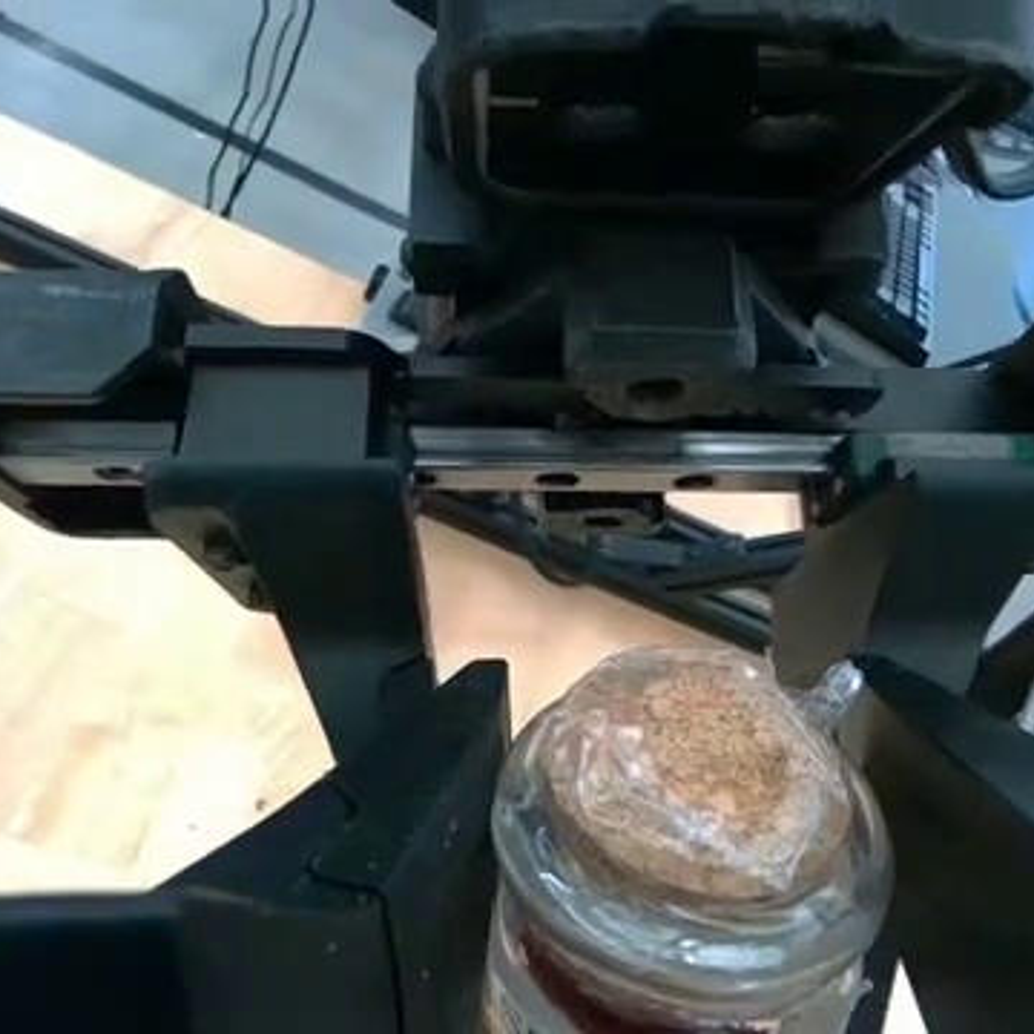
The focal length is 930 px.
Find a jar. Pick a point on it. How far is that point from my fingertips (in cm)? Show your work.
Where the fingertips would meet: pixel (668, 689), depth: about 11.0 cm
Jar: pixel (685, 817), depth: about 8.3 cm
Forward = object depth - fingertip depth = 8.3 - 11.0 = -2.7 cm
Right of the fingertips: about -0.1 cm
Down from the fingertips: about 0.7 cm
Total distance = sqrt(forward^2 + right^2 + down^2) = sqrt((-2.7)^2 + (-0.1)^2 + 0.7^2) = 2.8 cm
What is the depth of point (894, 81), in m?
0.090
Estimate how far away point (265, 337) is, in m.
0.113
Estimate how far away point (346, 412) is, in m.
0.112
